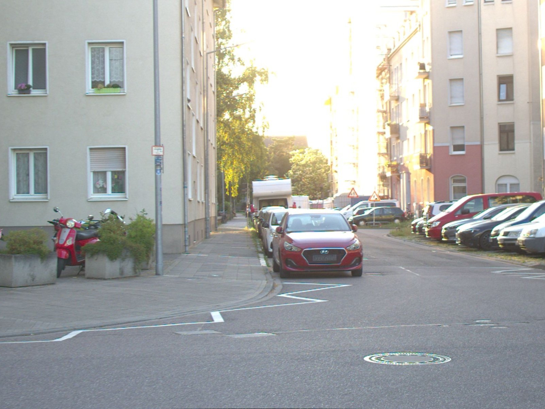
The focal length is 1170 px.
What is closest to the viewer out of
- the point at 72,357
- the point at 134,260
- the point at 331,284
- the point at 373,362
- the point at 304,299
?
the point at 373,362

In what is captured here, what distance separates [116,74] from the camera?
34655 mm

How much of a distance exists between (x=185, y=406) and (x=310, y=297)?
42.8ft

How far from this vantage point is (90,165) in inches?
1351

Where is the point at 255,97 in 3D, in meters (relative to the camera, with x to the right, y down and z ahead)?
(-1.14, -6.96, 76.80)

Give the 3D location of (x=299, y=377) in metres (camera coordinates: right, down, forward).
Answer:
(0.23, 1.48, 10.07)

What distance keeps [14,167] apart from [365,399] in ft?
87.8

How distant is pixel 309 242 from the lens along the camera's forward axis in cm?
2502

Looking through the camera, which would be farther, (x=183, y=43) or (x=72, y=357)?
(x=183, y=43)

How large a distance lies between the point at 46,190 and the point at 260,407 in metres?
26.8

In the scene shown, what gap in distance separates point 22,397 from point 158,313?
9412 millimetres

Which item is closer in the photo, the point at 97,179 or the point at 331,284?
the point at 331,284

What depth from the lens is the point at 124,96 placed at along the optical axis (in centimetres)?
3442

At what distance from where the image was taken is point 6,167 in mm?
34300

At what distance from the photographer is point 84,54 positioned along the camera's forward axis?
113ft

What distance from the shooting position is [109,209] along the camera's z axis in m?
34.3

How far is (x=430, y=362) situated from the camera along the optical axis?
10.9 meters

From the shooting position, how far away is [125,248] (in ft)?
75.8

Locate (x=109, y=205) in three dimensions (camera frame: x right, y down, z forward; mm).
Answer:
(-4826, 30, 34406)

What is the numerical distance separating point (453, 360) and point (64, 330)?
7.06m

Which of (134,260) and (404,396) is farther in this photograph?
(134,260)

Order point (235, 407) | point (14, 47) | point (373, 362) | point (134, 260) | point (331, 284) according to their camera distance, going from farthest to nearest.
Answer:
point (14, 47), point (331, 284), point (134, 260), point (373, 362), point (235, 407)

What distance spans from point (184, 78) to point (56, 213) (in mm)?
5477
